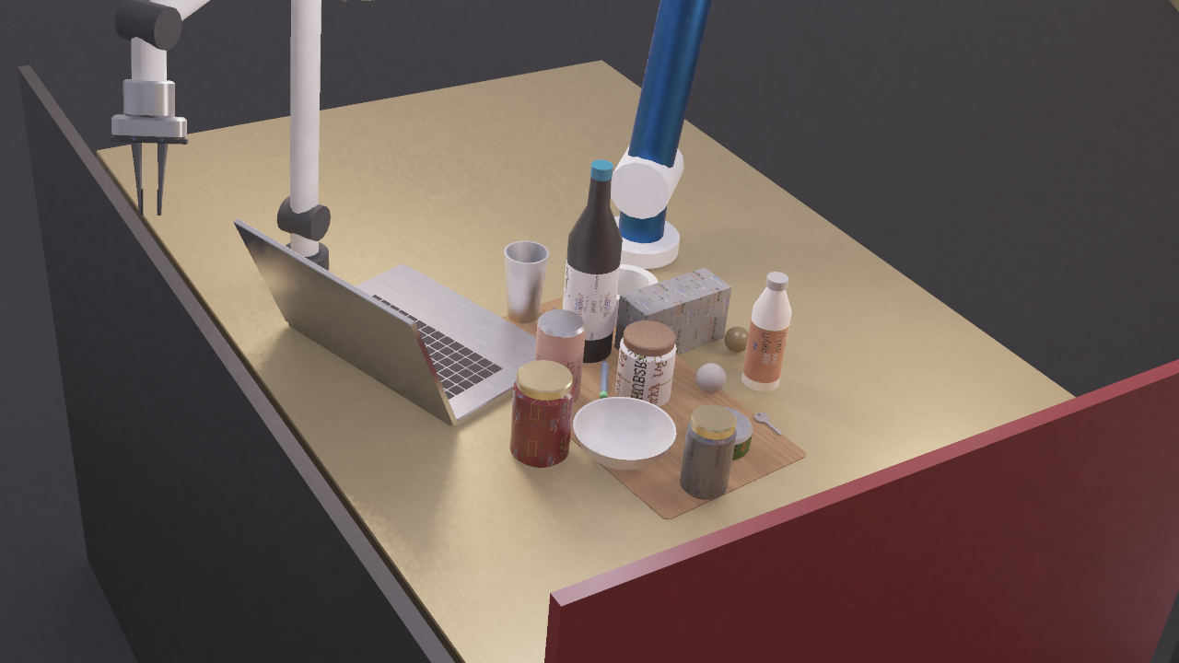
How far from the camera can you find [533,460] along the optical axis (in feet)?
6.40

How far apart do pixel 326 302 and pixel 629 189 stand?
0.56 meters

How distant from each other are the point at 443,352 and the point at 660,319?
1.028 feet

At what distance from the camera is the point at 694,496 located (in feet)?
6.32

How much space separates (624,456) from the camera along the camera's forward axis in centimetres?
199.0

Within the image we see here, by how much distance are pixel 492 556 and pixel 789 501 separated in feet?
1.32

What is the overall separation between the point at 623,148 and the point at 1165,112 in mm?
3314

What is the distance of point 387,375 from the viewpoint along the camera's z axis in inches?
80.72

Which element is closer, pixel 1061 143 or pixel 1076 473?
pixel 1076 473

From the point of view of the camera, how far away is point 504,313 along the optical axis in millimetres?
2266

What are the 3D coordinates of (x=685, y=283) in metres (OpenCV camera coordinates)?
(0.141, -0.071, 2.200)

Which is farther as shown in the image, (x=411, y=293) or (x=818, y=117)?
(x=818, y=117)

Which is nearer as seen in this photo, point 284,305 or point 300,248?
point 284,305

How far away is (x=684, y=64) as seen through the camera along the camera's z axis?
223.2 centimetres

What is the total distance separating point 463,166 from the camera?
8.705 feet

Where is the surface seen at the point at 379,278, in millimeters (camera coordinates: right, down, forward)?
(-320, -81, 2297)

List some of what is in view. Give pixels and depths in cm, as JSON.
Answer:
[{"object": "ball", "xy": [736, 339], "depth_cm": 220.1}, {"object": "jar", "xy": [542, 413], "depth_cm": 190.9}]

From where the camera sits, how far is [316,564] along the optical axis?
66.33 inches
